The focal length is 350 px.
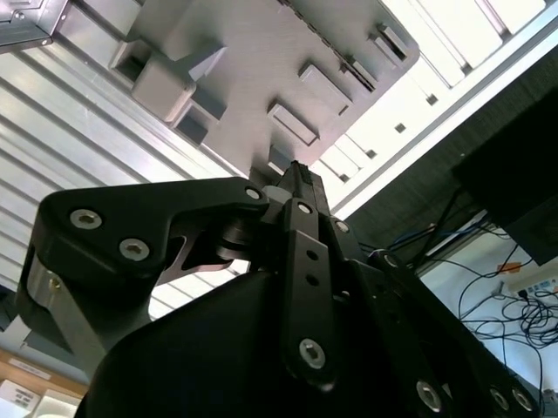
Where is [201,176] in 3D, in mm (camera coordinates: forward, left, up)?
(400, 88, 35)

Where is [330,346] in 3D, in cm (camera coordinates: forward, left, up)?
(7.1, -1.1, -2.9)

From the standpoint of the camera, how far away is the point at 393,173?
386 millimetres

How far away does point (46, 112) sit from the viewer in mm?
363

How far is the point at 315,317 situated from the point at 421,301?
4.3cm

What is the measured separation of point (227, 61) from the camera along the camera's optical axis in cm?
32.3

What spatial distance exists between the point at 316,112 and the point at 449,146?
3.468 feet

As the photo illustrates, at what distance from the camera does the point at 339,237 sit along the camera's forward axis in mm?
114

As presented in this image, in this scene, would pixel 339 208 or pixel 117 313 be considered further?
pixel 339 208

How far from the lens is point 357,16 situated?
29.9cm

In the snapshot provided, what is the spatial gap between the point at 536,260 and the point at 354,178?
0.984 meters

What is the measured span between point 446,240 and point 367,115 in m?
0.976

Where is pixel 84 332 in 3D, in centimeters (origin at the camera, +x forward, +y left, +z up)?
(7.2, 4.1, -2.6)

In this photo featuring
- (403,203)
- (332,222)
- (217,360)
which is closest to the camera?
(217,360)

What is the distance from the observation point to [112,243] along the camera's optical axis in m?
0.075

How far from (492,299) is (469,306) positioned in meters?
0.091

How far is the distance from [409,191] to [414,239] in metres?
0.190

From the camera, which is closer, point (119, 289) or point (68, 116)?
point (119, 289)

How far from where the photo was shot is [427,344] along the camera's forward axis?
93 millimetres

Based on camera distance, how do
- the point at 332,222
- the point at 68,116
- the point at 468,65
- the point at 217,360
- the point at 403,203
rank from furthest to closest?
the point at 403,203
the point at 68,116
the point at 468,65
the point at 332,222
the point at 217,360

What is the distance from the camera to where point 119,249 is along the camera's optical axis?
7.5cm

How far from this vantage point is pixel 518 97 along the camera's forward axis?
1.122 metres
